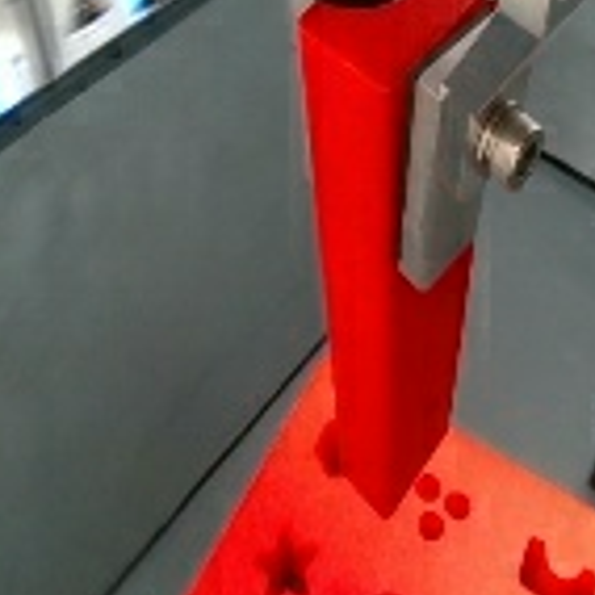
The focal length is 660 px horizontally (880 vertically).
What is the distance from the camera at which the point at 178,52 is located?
475 mm

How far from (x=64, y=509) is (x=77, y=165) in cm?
16.4

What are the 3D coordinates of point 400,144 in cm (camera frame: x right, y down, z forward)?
(2.0, -2.2, 12.4)

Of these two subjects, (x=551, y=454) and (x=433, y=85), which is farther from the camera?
(x=551, y=454)

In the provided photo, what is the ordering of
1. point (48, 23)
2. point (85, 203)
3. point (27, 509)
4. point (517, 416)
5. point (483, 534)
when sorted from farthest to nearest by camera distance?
1. point (48, 23)
2. point (517, 416)
3. point (85, 203)
4. point (27, 509)
5. point (483, 534)

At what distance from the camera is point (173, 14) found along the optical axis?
0.490m

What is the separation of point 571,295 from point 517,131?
0.469 metres

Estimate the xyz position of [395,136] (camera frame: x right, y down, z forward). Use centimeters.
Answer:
(1.8, -2.2, 12.2)

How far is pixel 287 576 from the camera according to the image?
393 mm

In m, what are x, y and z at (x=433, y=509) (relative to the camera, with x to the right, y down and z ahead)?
(0.083, 0.096, 0.391)

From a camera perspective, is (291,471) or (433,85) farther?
(291,471)

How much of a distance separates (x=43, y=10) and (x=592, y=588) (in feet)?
1.787

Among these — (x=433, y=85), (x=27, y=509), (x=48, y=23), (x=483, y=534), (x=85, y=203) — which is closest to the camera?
(x=433, y=85)

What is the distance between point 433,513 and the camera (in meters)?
0.391

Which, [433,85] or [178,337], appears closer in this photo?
[433,85]

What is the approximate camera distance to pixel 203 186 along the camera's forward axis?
478 millimetres

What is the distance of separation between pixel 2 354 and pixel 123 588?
0.136 metres

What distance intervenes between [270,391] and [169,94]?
0.176 metres

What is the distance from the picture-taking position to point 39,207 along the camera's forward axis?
0.422m

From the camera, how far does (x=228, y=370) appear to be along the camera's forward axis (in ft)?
1.575

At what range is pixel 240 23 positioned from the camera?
50.1 cm

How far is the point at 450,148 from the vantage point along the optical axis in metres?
0.117

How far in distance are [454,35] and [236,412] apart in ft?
1.246
